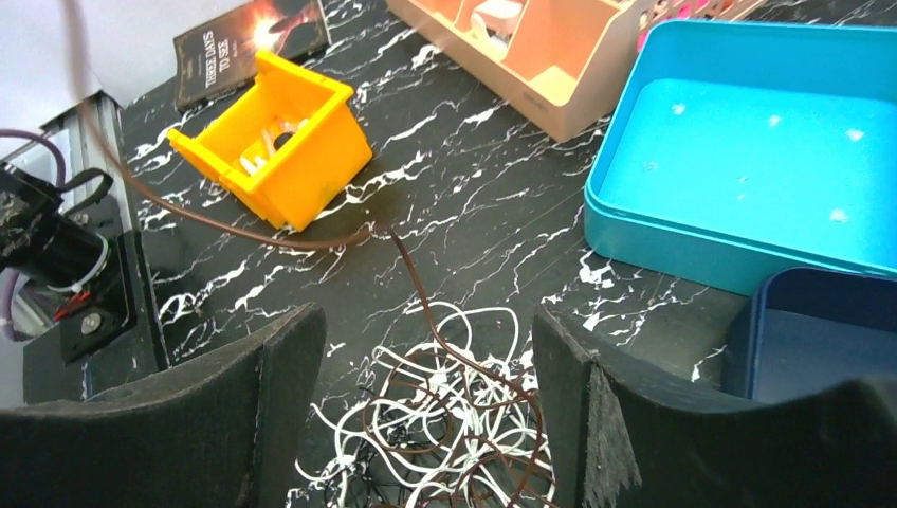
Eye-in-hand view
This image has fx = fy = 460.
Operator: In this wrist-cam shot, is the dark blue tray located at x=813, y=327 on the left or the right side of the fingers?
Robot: right
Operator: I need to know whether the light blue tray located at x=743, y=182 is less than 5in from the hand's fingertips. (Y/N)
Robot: N
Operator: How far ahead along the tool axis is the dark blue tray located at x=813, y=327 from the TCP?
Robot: around 5.6cm
